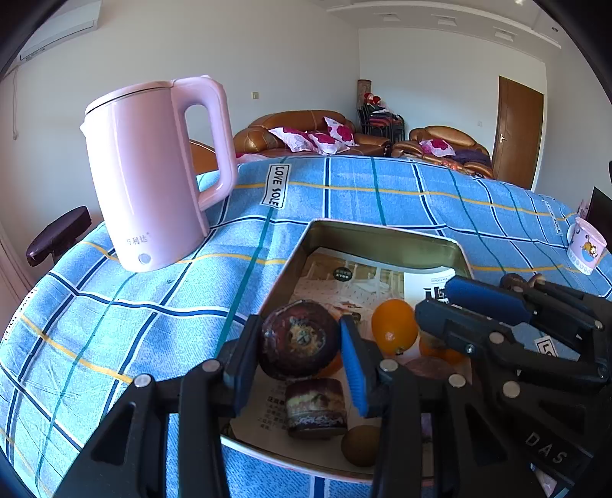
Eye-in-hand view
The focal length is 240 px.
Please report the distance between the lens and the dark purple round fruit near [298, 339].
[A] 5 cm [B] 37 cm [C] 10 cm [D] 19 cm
C
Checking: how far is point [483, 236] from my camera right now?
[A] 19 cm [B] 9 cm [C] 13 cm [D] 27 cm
D
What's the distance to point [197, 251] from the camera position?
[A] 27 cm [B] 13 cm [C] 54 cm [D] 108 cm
A
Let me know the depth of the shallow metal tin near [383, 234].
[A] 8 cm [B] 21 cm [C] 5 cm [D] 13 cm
B
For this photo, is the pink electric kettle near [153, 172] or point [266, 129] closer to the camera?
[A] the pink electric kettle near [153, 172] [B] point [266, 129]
A
